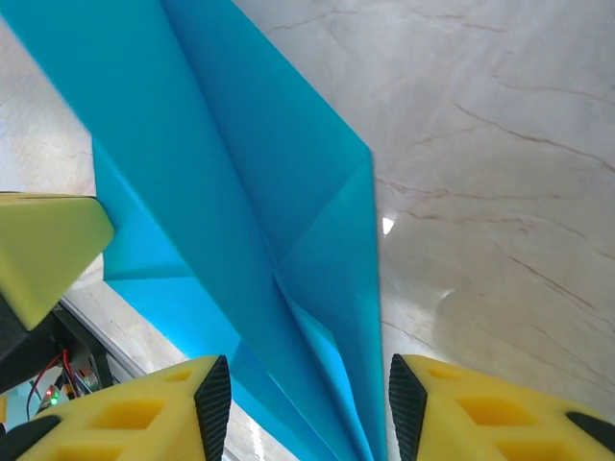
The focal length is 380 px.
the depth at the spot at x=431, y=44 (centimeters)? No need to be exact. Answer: ~8 cm
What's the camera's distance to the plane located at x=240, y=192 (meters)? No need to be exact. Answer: ~0.12 m
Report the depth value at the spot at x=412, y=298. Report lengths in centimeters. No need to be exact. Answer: ~10 cm
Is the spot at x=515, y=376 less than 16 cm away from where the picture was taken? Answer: yep
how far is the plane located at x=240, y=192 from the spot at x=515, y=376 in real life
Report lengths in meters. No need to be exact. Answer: ~0.09 m
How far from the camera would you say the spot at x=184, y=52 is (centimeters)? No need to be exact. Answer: ~11 cm
